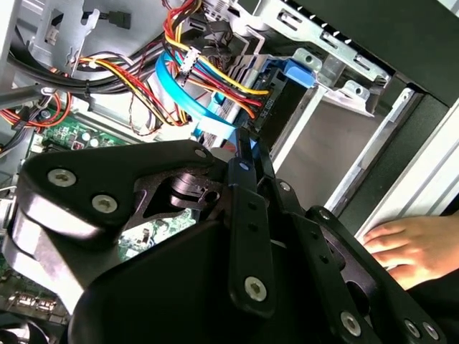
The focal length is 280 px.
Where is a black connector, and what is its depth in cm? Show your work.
Position in the image: (118, 18)
Edges: (107, 17), (130, 21)
Span in pixels = √((130 − 107)² + (21 − 17)²) = 23 px
Physical span ≈ 2.1 cm
Depth = focal length × physical span / span in pixels = 280 × 2.1 / 23 = 25.6 cm
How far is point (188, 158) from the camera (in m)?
0.105
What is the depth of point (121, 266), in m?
0.066
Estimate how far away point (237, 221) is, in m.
0.084
